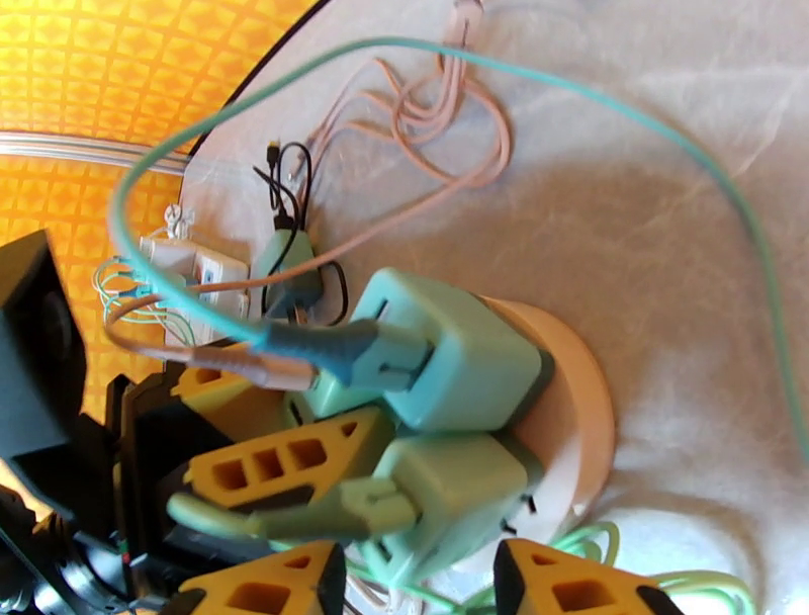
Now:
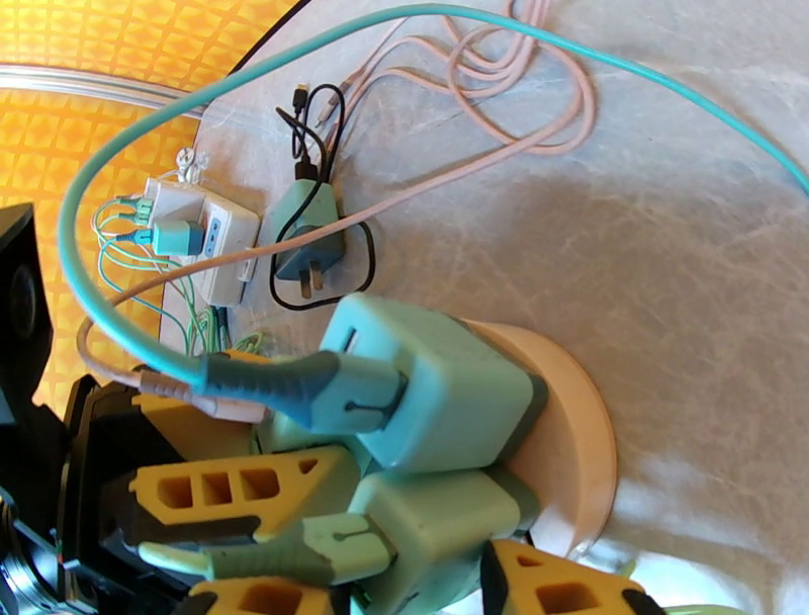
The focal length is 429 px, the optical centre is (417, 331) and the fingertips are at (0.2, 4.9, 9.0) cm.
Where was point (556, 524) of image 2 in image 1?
[558, 487]
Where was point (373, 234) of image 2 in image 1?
[345, 272]
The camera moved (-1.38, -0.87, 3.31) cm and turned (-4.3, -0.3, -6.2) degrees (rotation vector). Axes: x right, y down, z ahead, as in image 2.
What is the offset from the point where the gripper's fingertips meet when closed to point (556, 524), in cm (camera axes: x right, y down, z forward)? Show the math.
Same point in image 1: (558, 487)
Lens distortion: too large to triangulate
Depth by eye ≈ 10.2 cm
Right of the camera ≈ 3.8 cm
Down from the camera ≈ 5.2 cm
Offset = (right, down, depth) − fingertips = (3.8, 5.2, 10.2) − (0.2, 4.9, 9.0) = (3.6, 0.3, 1.2) cm
Between the fingers? maybe
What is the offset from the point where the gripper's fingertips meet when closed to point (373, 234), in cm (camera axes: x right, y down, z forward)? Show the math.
Same point in image 1: (345, 272)
Lens distortion: small
Without the rotation = (345, 272) rotated by (4.3, 0.3, 6.2) degrees = (355, 231)
Disparity in x = 355 − 373 = -18 px
Pixels from centre = 355 − 417 = -62 px
Depth = (focal length × move right − pixels from centre × move ahead) ÷ disparity = (429 × (-1.38) − (-62) × 3.31) ÷ (-18) = (-592.02 − (-205.22)) ÷ (-18) = -386.8 ÷ (-18) = 21.5 cm
Right of the camera = (x − centre x) × depth ÷ focal length = (373 − 417) × 21.5 ÷ 429 = -2.2 cm
Down from the camera = (y − centre y) × depth ÷ focal length = (234 − 331) × 21.5 ÷ 429 = -4.9 cm
Offset = (right, down, depth) − fingertips = (-2.2, -4.9, 21.5) − (0.2, 4.9, 9.0) = (-2.4, -9.8, 12.5) cm
Between the fingers? no
